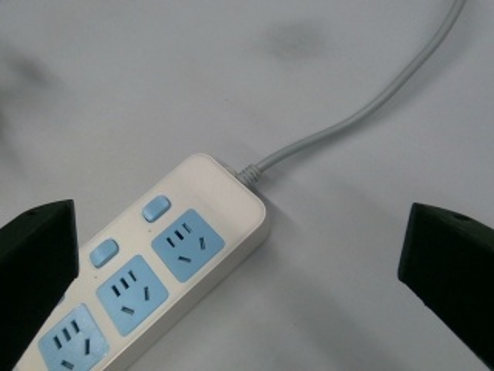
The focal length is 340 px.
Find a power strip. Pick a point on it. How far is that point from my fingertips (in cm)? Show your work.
Where the fingertips would meet: at (229, 204), depth: about 11.2 cm
Power strip: at (179, 238), depth: about 20.1 cm
Ahead = object depth - fingertip depth = 20.1 - 11.2 = 8.9 cm
Right of the fingertips: about -2.3 cm
Down from the fingertips: about 2.5 cm
Total distance = sqrt(ahead^2 + right^2 + down^2) = sqrt(8.9^2 + (-2.3)^2 + 2.5^2) = 9.5 cm
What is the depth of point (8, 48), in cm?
41.8
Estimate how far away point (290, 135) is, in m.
0.252
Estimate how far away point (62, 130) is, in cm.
31.8
